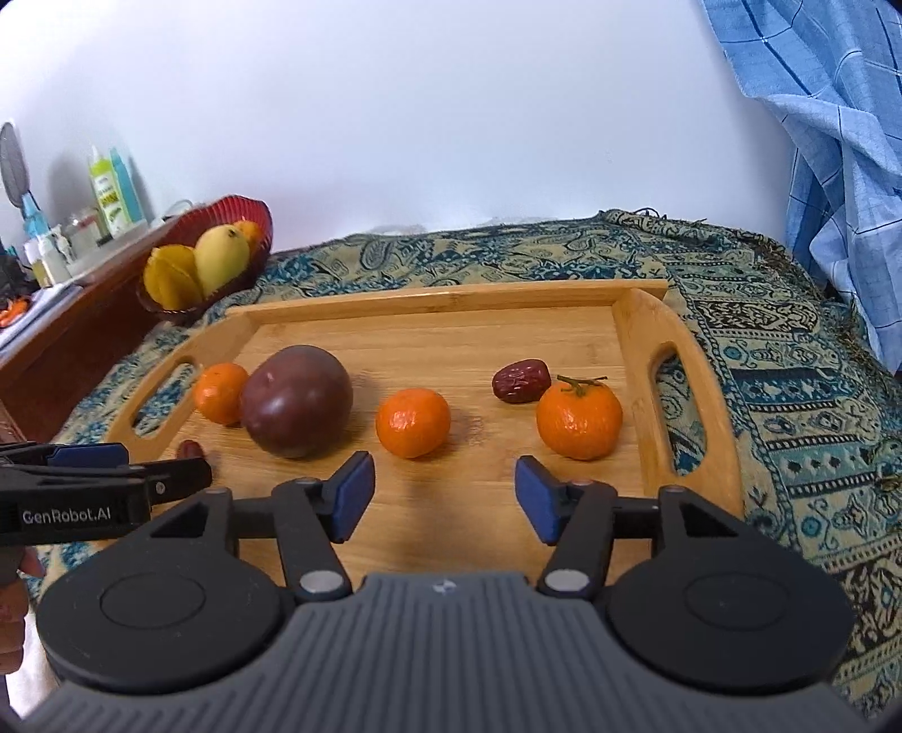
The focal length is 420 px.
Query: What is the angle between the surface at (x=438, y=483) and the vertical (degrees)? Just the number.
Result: 86
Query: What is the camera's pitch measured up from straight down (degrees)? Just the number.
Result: 55
